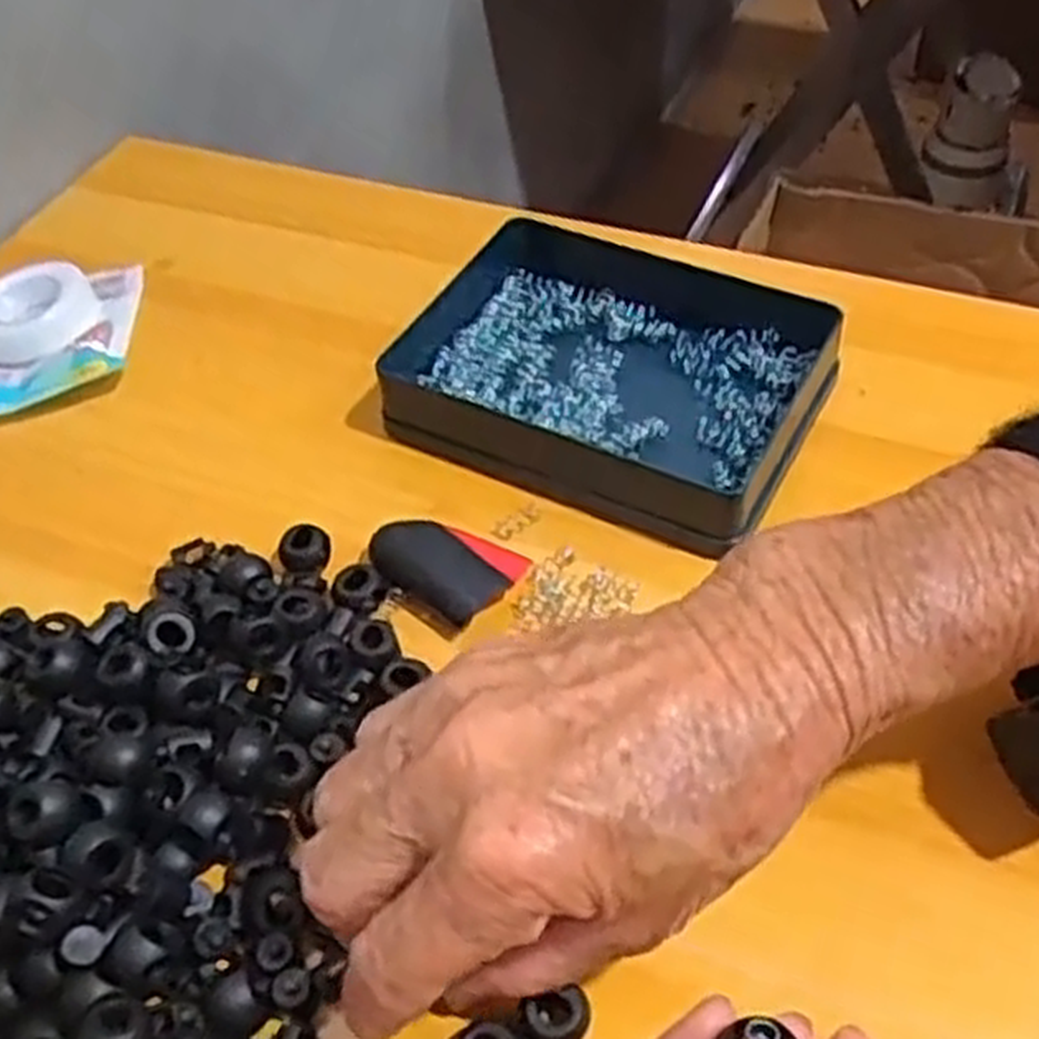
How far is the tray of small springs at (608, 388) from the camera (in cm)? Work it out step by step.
Opposite edges: (428, 304), (802, 443)
Physical span ≈ 15.2 cm
Apparent span = sqrt((802 - 428)^2 + (443 - 304)^2) = 399 px
Focal length ≈ 1100 px
Distance = focal length * physical span / apparent span = 1100 * 15.2 / 399 = 41.9 cm
